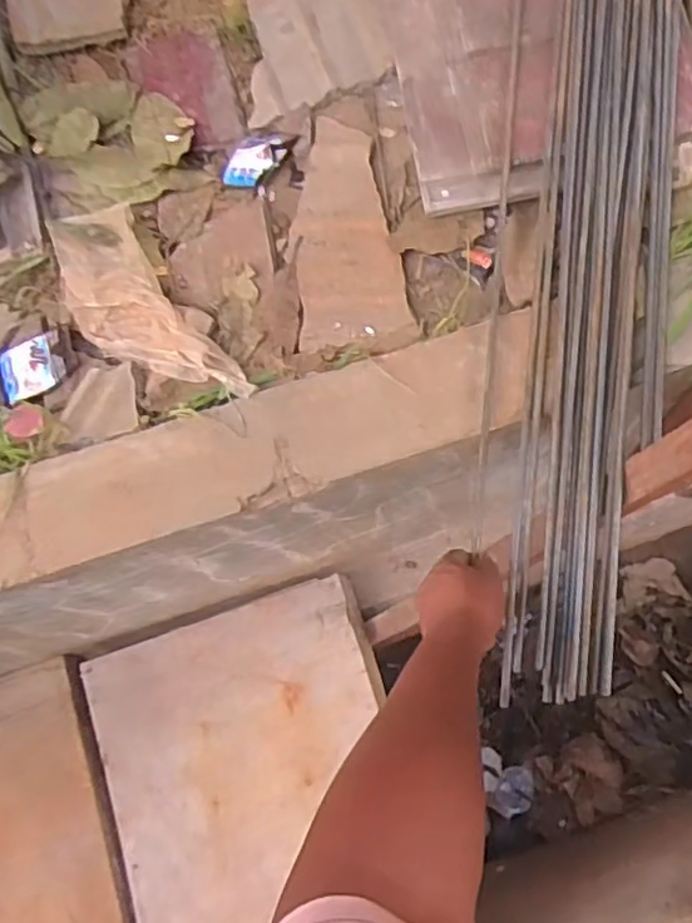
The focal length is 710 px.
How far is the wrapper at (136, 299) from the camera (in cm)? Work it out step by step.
Edge pixels: (111, 206), (246, 398)
Actual size: about 25.0 cm
Size in the image = sqrt((246 - 111)^2 + (398 - 206)^2) = 235 px
Distance from the camera = focal length * actual size / size in the image = 710 * 25.0 / 235 = 75.5 cm
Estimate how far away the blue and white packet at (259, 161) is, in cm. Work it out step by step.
Edge pixels: (224, 187), (282, 133)
Actual size: about 8.8 cm
Size in the image = sqrt((282 - 224)^2 + (187 - 133)^2) = 79 px
Distance from the camera = focal length * actual size / size in the image = 710 * 8.8 / 79 = 79.1 cm
